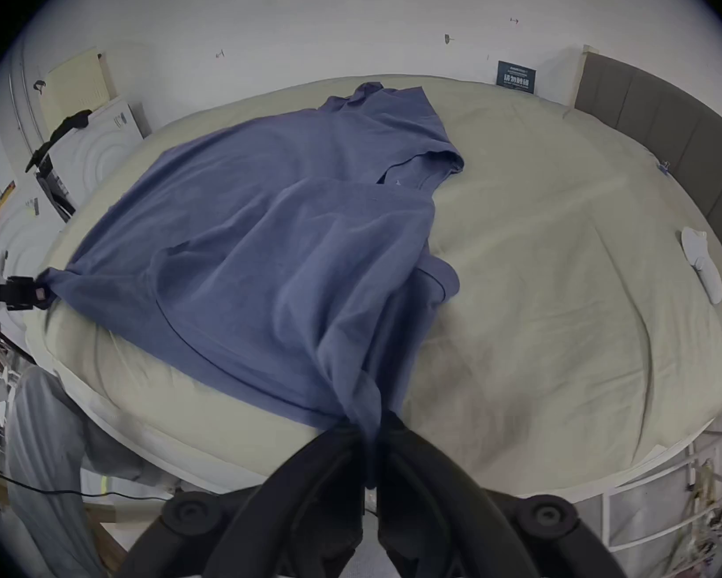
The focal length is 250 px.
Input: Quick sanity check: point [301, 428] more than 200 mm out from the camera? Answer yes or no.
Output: no
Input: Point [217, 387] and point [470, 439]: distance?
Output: 148 mm
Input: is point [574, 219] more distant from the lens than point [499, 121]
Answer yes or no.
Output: no
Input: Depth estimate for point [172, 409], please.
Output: 125 mm
